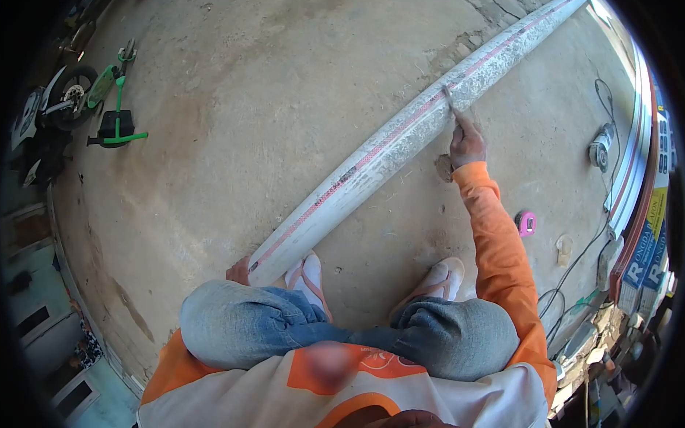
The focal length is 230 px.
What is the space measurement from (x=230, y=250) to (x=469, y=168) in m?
0.64

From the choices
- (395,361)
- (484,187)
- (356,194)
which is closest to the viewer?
(395,361)

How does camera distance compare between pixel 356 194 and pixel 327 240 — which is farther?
pixel 327 240

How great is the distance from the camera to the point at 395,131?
0.39 metres

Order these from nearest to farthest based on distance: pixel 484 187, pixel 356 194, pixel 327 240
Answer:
pixel 484 187
pixel 356 194
pixel 327 240

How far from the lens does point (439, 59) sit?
426 millimetres

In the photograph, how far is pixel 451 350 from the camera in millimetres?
158

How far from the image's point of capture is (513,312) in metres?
0.20

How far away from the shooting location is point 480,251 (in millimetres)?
320

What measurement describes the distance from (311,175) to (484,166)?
375 millimetres

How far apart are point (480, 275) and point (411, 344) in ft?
0.59

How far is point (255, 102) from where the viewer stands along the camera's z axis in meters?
0.51

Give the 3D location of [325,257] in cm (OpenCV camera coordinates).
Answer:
(-4.3, 10.8, 54.7)

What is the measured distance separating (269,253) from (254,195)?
173 millimetres

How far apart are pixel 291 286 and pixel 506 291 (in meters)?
0.48

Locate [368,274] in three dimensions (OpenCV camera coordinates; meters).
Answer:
(0.063, 0.150, 0.539)

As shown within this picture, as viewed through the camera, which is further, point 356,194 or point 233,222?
point 233,222

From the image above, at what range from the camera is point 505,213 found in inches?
11.74

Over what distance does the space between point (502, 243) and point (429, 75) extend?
16.41 inches

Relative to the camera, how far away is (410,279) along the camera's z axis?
1.721ft

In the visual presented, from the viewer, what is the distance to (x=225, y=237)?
23.37 inches

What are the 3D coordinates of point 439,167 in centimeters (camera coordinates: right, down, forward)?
(22.0, -10.7, 47.0)
